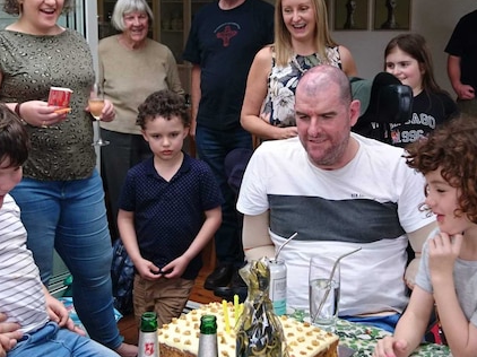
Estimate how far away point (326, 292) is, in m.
1.525
